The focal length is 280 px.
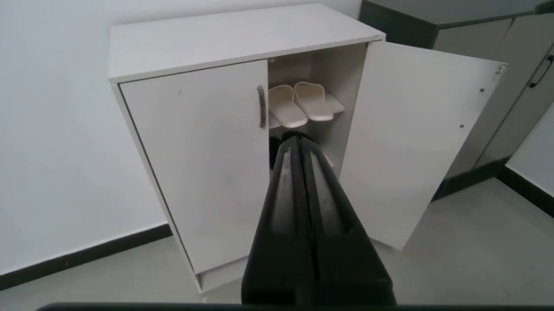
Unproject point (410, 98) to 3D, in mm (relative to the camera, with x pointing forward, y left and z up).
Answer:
(652, -308, 139)

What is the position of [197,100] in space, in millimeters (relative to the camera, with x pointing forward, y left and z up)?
(524, 145, 108)

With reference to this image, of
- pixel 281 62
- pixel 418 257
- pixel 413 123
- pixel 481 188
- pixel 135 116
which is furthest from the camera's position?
pixel 481 188

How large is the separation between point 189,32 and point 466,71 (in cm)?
56.4

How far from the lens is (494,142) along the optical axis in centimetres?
120.6

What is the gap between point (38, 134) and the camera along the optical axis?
0.751m

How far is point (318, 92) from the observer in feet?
2.677

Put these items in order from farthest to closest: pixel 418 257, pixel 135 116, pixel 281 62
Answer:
1. pixel 418 257
2. pixel 281 62
3. pixel 135 116

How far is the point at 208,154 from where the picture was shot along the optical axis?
612 mm

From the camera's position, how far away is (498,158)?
1360mm

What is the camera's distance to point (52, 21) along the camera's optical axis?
0.619m

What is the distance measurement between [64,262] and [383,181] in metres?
1.160

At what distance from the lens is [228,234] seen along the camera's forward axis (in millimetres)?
837

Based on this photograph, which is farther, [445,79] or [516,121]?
[516,121]

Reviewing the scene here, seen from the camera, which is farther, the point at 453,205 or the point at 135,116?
the point at 453,205

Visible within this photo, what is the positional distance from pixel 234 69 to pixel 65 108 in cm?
52.1

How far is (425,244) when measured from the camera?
1.211 meters

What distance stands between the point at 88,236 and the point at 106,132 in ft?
1.509

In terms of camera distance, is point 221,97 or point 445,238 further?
point 445,238

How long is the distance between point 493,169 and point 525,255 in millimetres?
434

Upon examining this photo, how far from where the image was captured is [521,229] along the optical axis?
4.217 feet

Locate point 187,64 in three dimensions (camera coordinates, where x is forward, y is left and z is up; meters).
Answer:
(0.474, 0.149, 0.159)

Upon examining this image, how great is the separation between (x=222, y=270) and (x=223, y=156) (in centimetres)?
61.9
